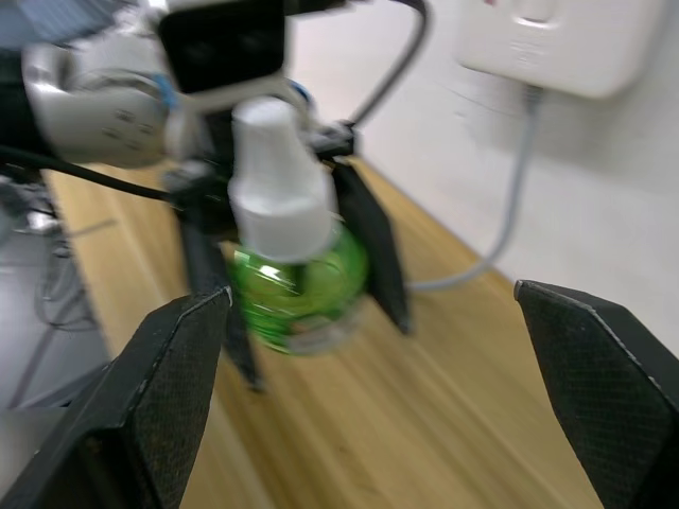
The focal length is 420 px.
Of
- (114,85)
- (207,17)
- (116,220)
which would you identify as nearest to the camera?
(207,17)

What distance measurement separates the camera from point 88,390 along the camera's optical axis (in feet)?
0.202

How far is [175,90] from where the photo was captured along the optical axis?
15.1 cm

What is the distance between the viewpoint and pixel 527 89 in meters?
0.252

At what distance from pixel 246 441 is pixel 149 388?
236 mm

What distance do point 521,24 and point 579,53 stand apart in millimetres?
33

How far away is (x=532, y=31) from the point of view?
0.207 metres

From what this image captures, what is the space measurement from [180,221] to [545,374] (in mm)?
142

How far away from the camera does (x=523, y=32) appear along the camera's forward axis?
0.211 meters

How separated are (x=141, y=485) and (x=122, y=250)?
38.0 cm

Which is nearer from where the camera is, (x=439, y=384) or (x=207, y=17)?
(x=207, y=17)

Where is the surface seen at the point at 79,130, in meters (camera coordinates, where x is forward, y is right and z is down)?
(0.215, -0.136, -0.066)

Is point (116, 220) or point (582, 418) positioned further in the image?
point (116, 220)

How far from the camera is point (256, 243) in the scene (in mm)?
131

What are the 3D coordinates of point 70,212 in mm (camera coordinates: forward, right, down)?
(431, -281, -46)

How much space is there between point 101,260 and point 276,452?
9.94 inches

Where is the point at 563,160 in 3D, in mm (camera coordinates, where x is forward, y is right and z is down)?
(256, 142, -60)

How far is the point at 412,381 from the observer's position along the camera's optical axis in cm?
29.0

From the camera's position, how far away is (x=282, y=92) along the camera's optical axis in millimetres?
171

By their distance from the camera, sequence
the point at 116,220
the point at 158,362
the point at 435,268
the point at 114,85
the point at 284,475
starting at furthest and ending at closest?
the point at 116,220, the point at 435,268, the point at 284,475, the point at 114,85, the point at 158,362

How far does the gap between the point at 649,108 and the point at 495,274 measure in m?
0.165

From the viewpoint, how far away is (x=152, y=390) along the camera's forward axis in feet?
0.204

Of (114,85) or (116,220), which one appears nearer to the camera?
(114,85)
